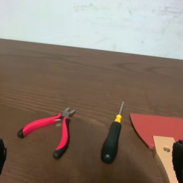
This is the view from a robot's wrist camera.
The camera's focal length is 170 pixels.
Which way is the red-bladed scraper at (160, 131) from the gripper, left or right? To center on the red-bladed scraper at (160, 131), the arm must translate right.
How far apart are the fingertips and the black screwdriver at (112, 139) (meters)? The straight-line distance between the gripper tips and the black screwdriver at (112, 139) is 0.191m.
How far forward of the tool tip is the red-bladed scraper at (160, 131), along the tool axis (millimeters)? The approach-axis offset between the TCP and the red-bladed scraper at (160, 131) is 161mm.
